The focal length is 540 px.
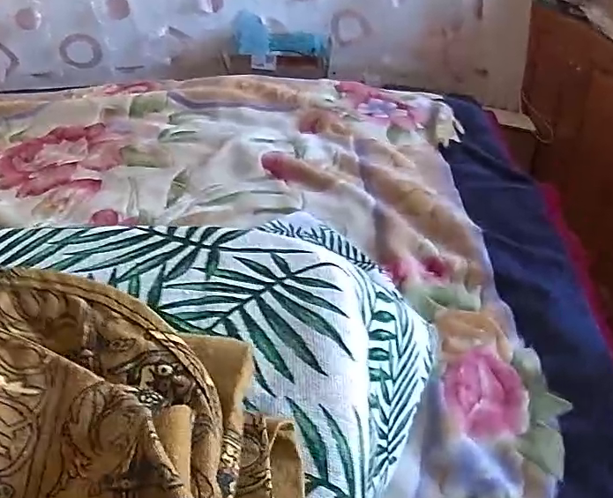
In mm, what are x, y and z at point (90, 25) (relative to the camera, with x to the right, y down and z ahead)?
(-669, -814, 1680)

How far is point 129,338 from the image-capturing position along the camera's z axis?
12.6 centimetres

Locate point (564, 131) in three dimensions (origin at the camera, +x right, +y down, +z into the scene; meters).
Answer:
(0.833, -0.416, 1.587)

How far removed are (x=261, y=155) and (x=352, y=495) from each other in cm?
77.4

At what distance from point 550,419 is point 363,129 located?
2.079 ft

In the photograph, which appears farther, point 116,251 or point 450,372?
point 450,372

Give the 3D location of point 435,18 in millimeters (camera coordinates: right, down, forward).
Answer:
(467, -790, 1705)

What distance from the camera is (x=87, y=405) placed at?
10.7 centimetres

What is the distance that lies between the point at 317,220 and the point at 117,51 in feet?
4.50

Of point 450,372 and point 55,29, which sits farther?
point 55,29

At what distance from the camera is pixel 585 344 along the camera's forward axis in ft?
2.00

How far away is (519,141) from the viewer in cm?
179.2

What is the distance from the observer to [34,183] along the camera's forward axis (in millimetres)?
814

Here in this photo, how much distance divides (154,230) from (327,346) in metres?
0.10

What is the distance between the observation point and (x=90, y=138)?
0.95 meters

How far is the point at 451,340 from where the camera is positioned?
1.947 ft

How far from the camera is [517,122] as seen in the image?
5.901 feet

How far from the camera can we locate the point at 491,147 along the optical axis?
1.02 meters

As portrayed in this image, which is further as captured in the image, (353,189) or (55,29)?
(55,29)

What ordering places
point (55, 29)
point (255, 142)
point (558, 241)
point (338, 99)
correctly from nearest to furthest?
point (558, 241), point (255, 142), point (338, 99), point (55, 29)

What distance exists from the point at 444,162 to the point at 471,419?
536 mm

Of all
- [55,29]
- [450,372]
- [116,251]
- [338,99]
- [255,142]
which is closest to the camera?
[116,251]

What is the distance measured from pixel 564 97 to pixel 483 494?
1496mm
